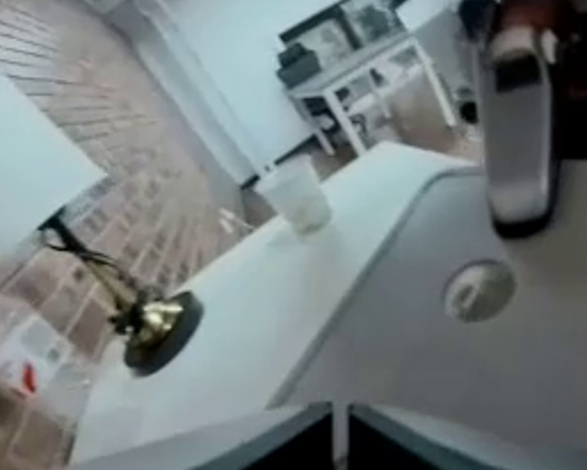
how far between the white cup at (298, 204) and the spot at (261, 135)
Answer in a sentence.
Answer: The actual distance between the white cup at (298, 204) and the spot at (261, 135) is close to 11.3 feet.
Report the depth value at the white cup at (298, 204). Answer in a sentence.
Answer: The scene depth at the white cup at (298, 204) is 1.3 feet.
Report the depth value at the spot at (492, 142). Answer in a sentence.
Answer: From the viewpoint of this photo, the spot at (492, 142) is 0.4 feet away.
